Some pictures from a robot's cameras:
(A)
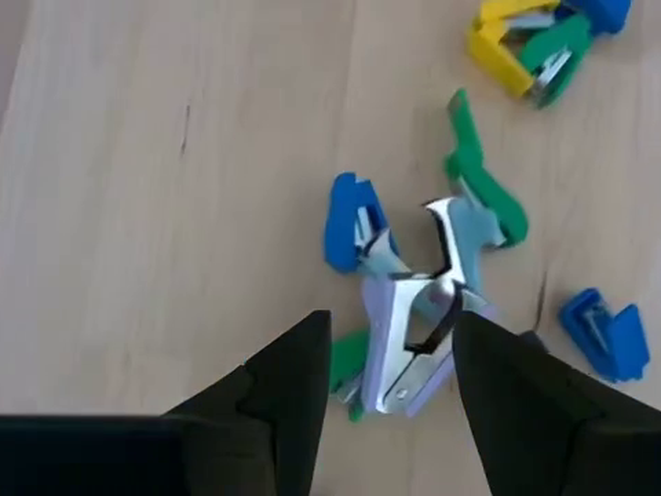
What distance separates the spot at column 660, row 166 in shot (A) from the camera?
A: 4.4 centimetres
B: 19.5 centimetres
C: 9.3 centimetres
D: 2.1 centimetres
B
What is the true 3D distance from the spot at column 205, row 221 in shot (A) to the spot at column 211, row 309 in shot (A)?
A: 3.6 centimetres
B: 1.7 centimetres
A
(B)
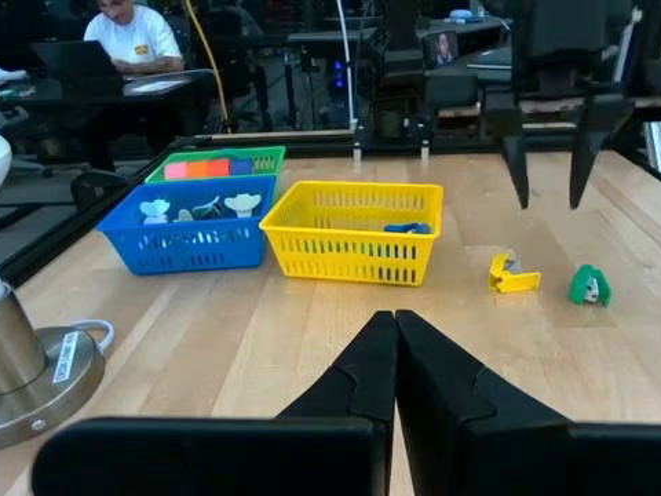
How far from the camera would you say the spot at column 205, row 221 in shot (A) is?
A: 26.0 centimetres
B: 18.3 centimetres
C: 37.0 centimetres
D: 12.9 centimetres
B
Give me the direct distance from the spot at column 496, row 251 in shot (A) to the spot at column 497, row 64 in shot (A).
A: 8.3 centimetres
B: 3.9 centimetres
A
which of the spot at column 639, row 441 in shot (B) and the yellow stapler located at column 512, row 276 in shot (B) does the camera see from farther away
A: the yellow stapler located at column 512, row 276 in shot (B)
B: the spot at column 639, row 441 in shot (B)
A
